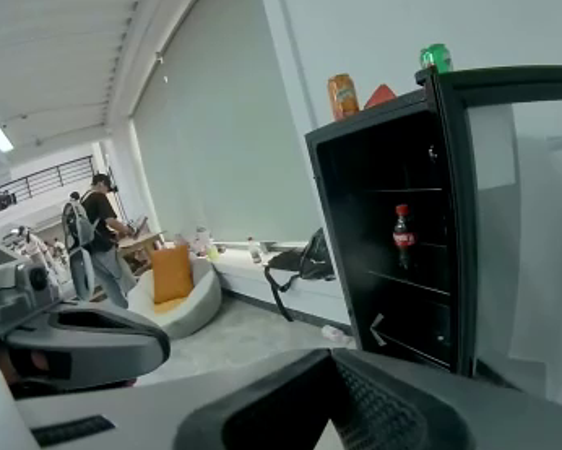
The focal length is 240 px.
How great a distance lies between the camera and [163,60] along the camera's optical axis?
7.416 ft

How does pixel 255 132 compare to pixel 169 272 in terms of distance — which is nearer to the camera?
pixel 255 132

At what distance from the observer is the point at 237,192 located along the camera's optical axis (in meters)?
1.896

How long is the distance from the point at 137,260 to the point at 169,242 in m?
0.547

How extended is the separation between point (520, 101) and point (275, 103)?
128.0 cm

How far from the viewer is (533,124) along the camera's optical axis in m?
0.434

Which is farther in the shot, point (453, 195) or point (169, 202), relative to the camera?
point (169, 202)

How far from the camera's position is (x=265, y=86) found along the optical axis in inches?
53.11

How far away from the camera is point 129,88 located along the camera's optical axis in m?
2.888

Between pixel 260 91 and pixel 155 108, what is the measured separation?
198.5 centimetres

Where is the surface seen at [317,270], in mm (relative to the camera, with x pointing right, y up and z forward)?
(194, -248, 1306)

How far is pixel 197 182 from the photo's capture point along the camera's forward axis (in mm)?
2344

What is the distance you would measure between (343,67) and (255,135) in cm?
82.4

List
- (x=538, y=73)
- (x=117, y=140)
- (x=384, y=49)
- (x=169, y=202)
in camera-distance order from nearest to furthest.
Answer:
(x=538, y=73) < (x=384, y=49) < (x=169, y=202) < (x=117, y=140)

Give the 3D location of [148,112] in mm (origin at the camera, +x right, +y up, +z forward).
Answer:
(-1717, 1397, 2910)

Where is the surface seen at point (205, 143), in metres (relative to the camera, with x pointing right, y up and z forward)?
(-0.644, 0.673, 2.031)

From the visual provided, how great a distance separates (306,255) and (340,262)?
0.700 metres

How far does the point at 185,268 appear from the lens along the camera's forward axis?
2.331 metres

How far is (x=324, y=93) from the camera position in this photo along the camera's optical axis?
0.923m

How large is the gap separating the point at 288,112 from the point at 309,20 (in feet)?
1.641

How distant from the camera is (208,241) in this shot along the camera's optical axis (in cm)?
259.0

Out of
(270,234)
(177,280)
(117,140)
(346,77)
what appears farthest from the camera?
(117,140)
